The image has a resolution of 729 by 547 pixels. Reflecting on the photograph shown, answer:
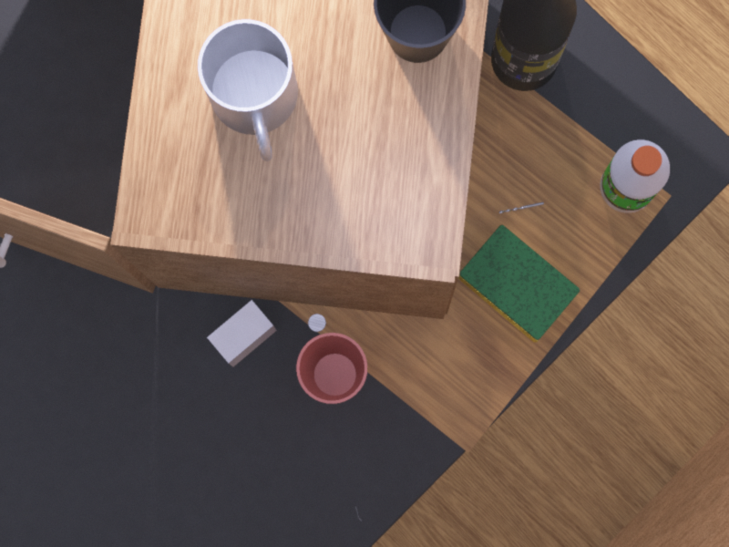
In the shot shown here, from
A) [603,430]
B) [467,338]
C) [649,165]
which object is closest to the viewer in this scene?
[649,165]

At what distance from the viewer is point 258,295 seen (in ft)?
5.81

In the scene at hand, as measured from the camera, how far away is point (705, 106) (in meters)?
2.54

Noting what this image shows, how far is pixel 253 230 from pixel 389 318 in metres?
0.34

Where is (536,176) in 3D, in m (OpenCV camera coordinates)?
(0.192, -0.108, 1.810)

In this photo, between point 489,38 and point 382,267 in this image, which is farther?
point 489,38

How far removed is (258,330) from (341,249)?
0.28 metres

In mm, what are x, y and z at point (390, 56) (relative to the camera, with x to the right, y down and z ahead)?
(24, -202, 1514)

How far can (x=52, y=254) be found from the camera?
1775mm

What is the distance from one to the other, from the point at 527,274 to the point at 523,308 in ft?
0.12

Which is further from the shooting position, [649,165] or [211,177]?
[649,165]

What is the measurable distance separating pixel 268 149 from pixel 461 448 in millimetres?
491

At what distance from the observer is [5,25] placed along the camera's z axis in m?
1.84

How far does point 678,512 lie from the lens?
6.991 ft

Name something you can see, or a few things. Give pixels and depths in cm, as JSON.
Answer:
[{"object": "block", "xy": [241, 334], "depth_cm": 173.9}, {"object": "coin", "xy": [316, 323], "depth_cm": 179.0}]

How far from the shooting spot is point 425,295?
5.262 feet

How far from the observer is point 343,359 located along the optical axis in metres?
1.78

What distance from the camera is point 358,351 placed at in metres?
1.70
